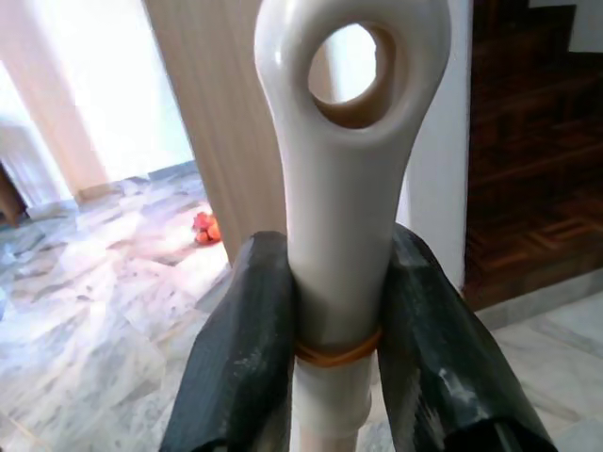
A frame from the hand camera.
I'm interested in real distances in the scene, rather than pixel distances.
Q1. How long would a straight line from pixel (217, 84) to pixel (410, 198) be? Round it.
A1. Approximately 59 centimetres

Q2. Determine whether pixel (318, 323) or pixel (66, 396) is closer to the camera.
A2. Pixel (318, 323)

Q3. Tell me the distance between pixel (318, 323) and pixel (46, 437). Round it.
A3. Approximately 132 centimetres

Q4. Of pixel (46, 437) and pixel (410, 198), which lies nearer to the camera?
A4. Pixel (410, 198)

